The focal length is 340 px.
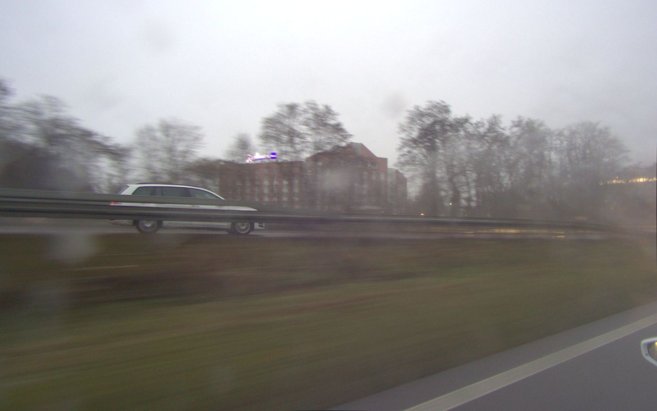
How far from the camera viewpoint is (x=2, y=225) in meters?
6.27

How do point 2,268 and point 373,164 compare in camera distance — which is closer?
point 2,268

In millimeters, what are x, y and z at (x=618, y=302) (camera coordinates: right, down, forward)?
(4937, 1553, 5792)

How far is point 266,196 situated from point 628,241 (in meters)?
17.4

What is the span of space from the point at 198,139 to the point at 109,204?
40165 mm

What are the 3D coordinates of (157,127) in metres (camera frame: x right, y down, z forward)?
(-22.32, -9.91, 43.45)

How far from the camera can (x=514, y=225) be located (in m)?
13.1

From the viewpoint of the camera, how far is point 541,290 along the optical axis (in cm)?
637

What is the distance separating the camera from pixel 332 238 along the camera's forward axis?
9197mm

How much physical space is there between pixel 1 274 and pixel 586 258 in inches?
618

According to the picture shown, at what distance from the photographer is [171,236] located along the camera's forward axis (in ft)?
24.5

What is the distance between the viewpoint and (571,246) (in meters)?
13.1

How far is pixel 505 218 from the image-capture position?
13.1m

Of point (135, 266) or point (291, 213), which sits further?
point (291, 213)

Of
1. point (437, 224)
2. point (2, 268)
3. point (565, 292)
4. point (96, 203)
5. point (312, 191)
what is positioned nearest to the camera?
point (2, 268)

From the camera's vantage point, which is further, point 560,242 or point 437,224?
point 560,242

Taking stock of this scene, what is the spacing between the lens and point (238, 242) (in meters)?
7.82

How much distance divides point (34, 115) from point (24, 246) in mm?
45166

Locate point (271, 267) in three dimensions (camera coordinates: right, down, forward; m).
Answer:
(-1.25, 1.21, 7.15)

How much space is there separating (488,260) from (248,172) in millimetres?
31676

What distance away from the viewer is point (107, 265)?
6209mm

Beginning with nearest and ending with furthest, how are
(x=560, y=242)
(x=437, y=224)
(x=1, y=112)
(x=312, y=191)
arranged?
1. (x=437, y=224)
2. (x=560, y=242)
3. (x=1, y=112)
4. (x=312, y=191)

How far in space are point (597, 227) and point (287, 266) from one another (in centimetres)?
1574
